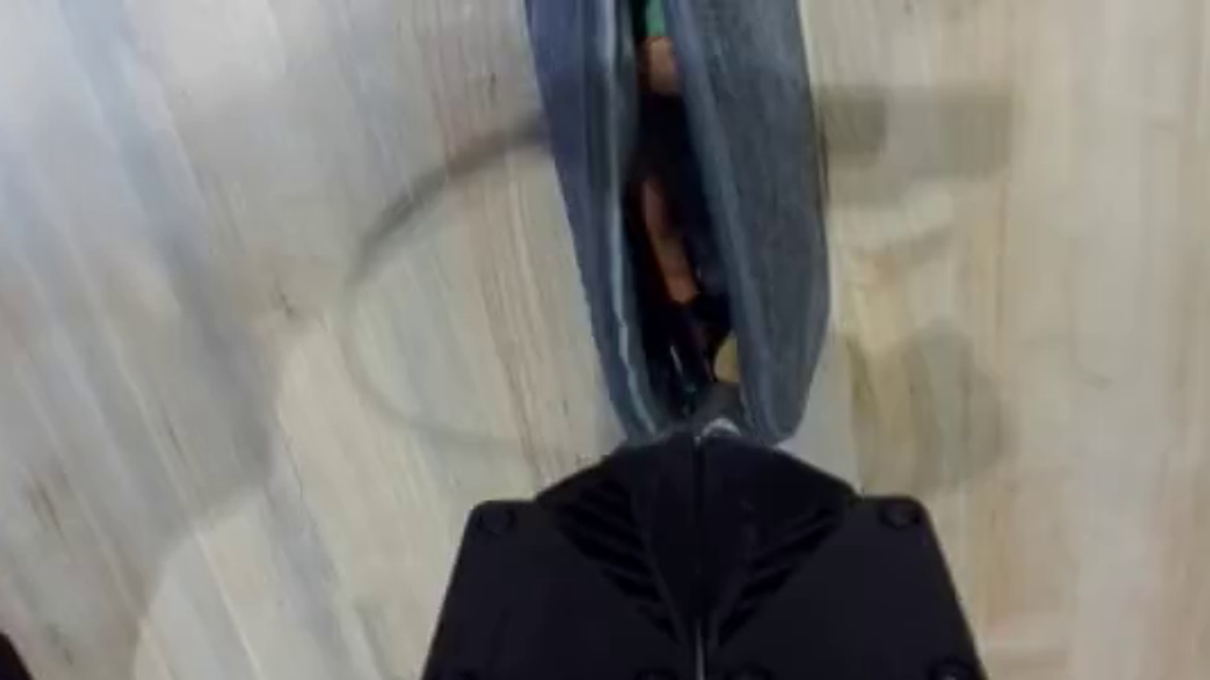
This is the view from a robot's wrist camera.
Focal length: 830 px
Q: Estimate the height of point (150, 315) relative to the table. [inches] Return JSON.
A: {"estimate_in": 0.0}
